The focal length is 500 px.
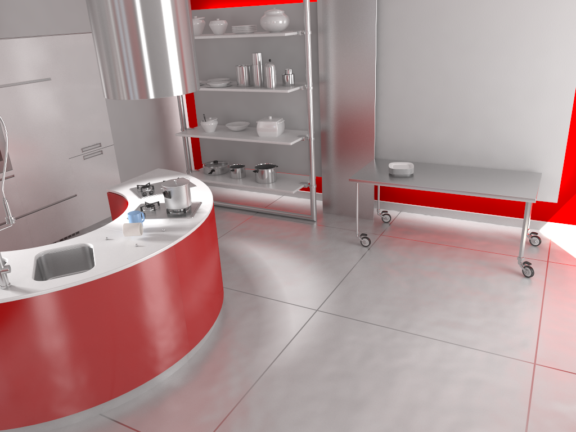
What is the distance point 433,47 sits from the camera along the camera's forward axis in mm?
4529

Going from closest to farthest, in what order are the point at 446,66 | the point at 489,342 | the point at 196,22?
the point at 489,342
the point at 446,66
the point at 196,22

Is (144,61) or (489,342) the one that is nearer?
(144,61)

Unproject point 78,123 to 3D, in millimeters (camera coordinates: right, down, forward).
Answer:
(-2135, -943, 5084)

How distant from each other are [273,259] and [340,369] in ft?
5.43

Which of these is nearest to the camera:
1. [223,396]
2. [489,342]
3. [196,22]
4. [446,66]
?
[223,396]

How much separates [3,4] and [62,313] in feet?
10.3

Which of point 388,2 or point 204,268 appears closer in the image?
point 204,268

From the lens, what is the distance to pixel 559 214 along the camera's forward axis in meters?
4.80

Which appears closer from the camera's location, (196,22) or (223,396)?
(223,396)

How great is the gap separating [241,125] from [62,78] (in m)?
1.88

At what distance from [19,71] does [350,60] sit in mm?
3046

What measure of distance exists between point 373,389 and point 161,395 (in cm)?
128

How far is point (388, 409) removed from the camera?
282 cm

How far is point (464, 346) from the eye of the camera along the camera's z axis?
3.30 meters

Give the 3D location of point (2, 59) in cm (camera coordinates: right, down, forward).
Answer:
(-247, -135, 432)

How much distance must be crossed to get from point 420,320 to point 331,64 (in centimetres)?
270

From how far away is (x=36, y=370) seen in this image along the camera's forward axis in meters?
2.62

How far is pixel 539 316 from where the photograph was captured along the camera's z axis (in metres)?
3.57

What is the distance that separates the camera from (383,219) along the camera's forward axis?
5274mm

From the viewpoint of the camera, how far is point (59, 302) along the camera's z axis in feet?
8.36

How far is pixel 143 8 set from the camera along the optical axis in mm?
2943

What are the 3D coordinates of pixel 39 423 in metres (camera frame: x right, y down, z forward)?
(-1.38, 1.15, 2.77)
